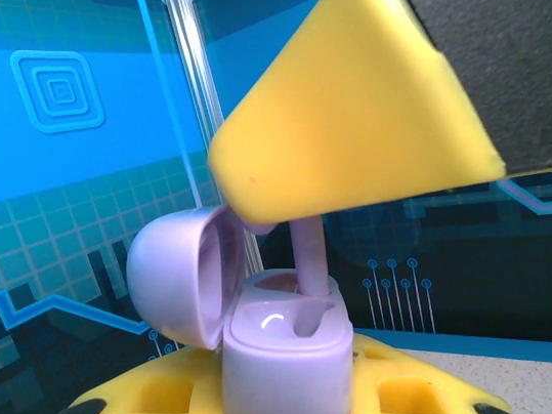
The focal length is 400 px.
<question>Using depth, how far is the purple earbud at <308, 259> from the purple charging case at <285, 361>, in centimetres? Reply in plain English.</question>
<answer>Straight-line distance, the purple earbud at <308, 259> to the purple charging case at <285, 361>: 2.4 cm.</answer>
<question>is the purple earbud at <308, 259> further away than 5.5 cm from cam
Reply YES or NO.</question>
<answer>YES</answer>
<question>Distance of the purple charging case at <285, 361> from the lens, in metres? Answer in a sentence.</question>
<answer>From the viewpoint of this photo, the purple charging case at <285, 361> is 0.052 m away.</answer>
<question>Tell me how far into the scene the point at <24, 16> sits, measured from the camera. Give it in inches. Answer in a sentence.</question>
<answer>In camera coordinates, the point at <24, 16> has a depth of 22.1 in.</answer>
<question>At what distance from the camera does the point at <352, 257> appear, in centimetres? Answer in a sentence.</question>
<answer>The camera is separated from the point at <352, 257> by 74.9 cm.</answer>
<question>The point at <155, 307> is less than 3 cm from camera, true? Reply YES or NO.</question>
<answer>NO</answer>
